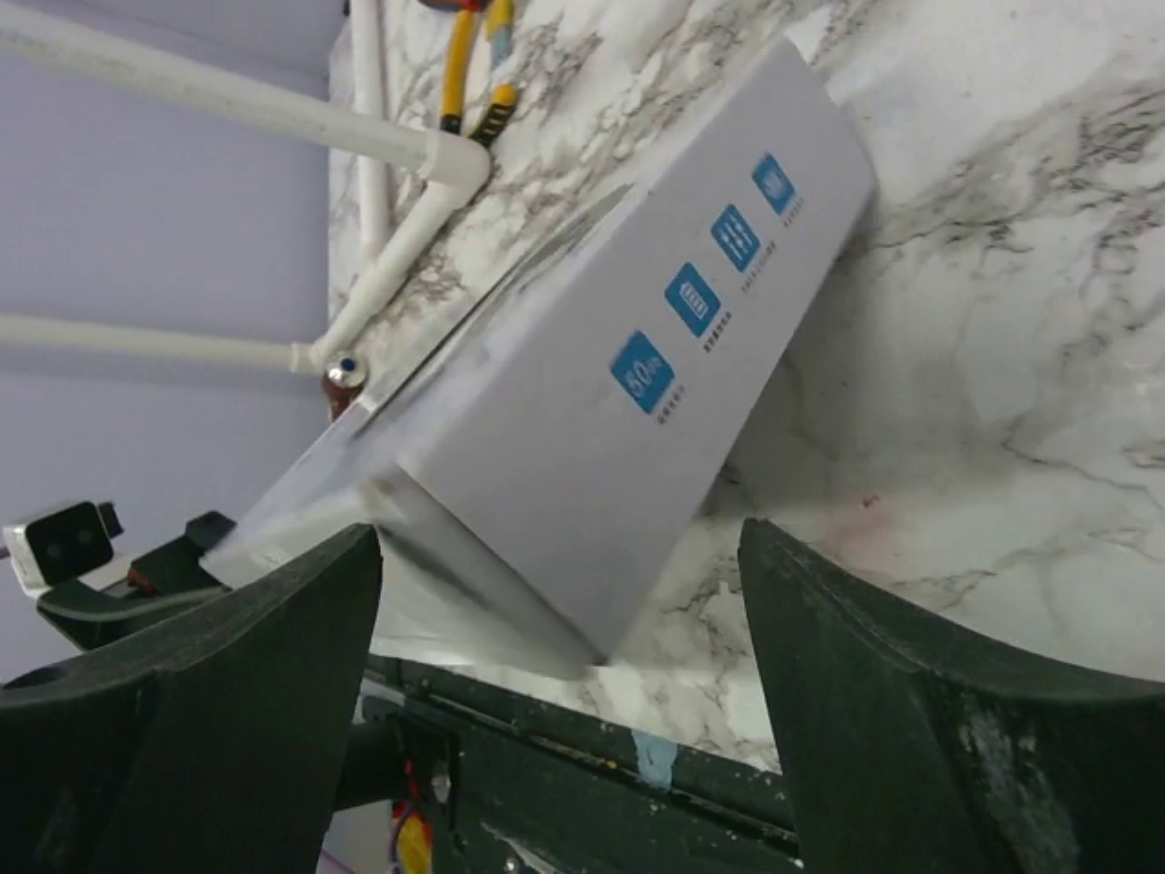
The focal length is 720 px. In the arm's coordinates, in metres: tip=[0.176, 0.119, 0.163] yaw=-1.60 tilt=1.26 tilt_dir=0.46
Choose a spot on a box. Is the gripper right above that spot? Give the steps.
Box: pixel (539, 465)
Spot straight below the gripper: (558, 535)
Gap right in the picture ≈ 0.006 m, after correcting for the viewing angle (in raw pixels, the point is left of the landing spot)
Gap up in the picture ≈ 0.014 m
Picture right, in the arm's axes = (cos(yaw), sin(yaw)) = (cos(-1.60), sin(-1.60)) = (-0.029, -1.000)
Picture up, in the arm's axes = (-sin(yaw), cos(yaw)) = (1.000, -0.029)
Move = gap right × picture right + gap up × picture up = 0.006 × (-0.029, -1.000) + 0.014 × (1.000, -0.029) = (0.014, -0.006) m
Target = tip + move = (0.176, 0.119) + (0.014, -0.006) = (0.190, 0.113) m
Distance to move = √(0.014² + (-0.006)²) = 0.015 m
Lined up (within 0.02 m)? 0.015 < 0.02, so yes
